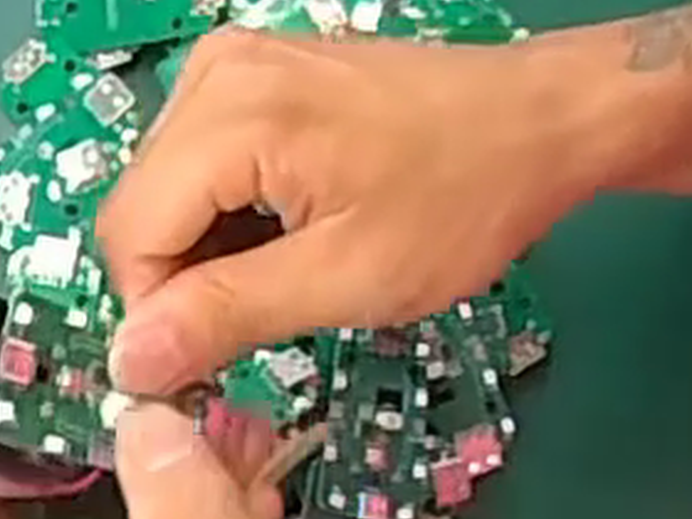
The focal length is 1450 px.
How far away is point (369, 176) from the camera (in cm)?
31.1

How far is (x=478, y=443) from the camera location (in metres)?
0.450

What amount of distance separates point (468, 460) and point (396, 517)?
3.4 centimetres

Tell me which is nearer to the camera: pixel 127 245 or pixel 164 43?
pixel 127 245

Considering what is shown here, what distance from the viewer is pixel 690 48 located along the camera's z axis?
355 millimetres

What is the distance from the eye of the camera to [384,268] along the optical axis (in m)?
0.316

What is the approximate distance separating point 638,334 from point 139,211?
0.719 ft

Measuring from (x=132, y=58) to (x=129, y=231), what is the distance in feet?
0.566

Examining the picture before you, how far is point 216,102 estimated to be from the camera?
0.309m

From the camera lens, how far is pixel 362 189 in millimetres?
311

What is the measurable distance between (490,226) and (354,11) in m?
0.167

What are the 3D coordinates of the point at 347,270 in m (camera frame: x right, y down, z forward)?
(0.000, 0.002, 0.315)

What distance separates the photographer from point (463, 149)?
0.320 metres

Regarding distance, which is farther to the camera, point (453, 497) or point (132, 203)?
point (453, 497)

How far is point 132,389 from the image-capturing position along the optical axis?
0.314m

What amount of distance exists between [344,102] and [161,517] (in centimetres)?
9.5

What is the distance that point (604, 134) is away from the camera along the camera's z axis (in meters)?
0.334

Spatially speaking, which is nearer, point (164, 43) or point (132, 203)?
point (132, 203)

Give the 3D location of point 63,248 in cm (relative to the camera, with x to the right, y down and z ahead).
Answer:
(-8.7, -0.3, 44.2)

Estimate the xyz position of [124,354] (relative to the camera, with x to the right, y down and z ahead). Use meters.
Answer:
(-0.048, 0.021, 0.315)

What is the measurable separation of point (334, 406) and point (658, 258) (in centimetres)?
12.1
